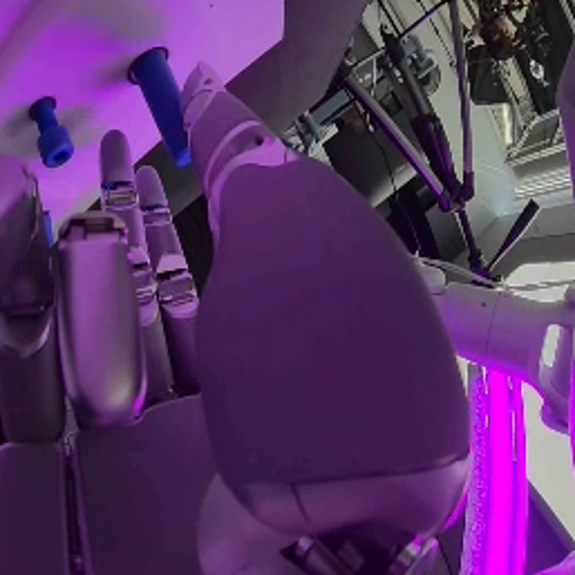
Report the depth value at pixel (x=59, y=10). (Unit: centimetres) 5.4 centimetres
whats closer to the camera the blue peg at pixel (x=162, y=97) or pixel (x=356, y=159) the blue peg at pixel (x=162, y=97)
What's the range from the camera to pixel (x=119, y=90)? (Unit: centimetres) 11.1 centimetres
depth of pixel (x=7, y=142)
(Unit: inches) 3.1 inches
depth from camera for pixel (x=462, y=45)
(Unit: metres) 0.506 metres
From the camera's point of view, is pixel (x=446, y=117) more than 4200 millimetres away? no
